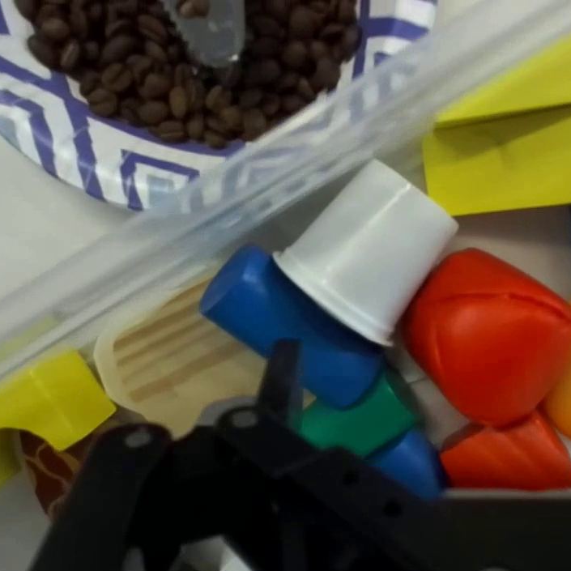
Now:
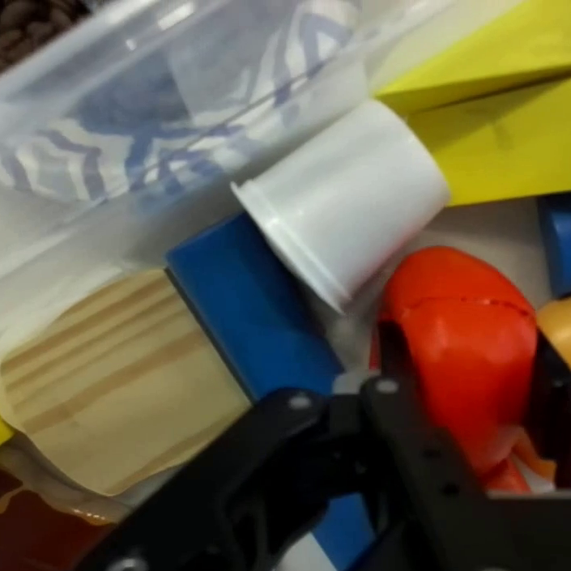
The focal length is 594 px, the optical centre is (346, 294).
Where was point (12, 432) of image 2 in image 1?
[116, 407]
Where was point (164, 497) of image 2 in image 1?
on the gripper
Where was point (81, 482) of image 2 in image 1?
hidden
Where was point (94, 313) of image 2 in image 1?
[184, 305]
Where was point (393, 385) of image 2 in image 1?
on the gripper
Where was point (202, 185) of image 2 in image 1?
[285, 202]
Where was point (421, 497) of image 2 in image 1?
on the gripper
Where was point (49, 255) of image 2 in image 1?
[142, 255]
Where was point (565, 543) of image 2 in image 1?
on the gripper
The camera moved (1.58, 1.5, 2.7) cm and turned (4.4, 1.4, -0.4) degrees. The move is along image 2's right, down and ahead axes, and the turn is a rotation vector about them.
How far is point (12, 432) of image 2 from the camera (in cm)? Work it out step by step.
Same point in image 1: (116, 407)
Lens distortion: small
Corrected for the turn = (116, 407) rotated by (-4.4, -1.4, 0.4) degrees = (94, 455)
Shift in x = 94 − 12 = 82 px
Pixels from centre = 94 − 346 = -252 px
Depth = (focal length × move right − pixels from centre × move ahead) / shift = (594 × 1.58 − (-252) × 2.7) / 82 = (938.52 − (-680.4)) / 82 = 1618.92 / 82 = 19.7 cm
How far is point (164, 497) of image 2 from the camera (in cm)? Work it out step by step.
Same point in image 1: it moves with the camera, so can't triangulate
Depth by eye ≈ 9.2 cm
